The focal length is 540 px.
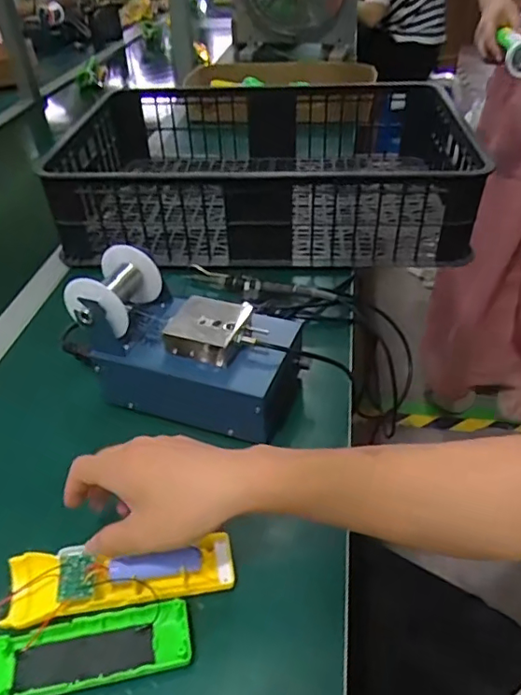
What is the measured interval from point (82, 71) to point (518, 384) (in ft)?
4.750

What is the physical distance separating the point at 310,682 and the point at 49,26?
2.146 m

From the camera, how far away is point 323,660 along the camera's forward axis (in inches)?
14.73

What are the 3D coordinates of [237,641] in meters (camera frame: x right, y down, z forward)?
(-0.016, 0.205, 0.378)

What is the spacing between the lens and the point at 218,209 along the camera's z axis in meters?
0.700

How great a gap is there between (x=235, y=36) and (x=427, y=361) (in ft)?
3.686

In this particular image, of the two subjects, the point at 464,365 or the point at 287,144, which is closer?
the point at 287,144

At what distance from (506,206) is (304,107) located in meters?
0.557

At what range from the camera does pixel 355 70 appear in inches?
50.97

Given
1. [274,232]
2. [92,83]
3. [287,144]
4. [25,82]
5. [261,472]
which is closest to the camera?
[261,472]

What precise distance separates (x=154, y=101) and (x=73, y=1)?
5.629ft

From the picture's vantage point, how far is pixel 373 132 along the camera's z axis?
102.2 cm

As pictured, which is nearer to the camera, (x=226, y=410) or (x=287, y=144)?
(x=226, y=410)

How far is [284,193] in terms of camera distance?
26.63 inches

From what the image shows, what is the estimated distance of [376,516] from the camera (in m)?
0.353

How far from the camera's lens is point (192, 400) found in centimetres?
50.4

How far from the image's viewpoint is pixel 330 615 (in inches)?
15.83

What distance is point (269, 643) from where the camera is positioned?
0.380 m

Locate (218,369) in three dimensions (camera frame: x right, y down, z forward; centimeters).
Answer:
(-3.8, 2.0, 48.4)

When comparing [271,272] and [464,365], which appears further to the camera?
[464,365]

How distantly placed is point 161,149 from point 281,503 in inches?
33.64

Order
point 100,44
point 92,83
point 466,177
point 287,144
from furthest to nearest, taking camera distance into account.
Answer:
point 100,44 → point 92,83 → point 287,144 → point 466,177

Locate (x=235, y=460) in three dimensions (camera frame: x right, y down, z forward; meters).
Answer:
(-0.016, 0.073, 0.349)
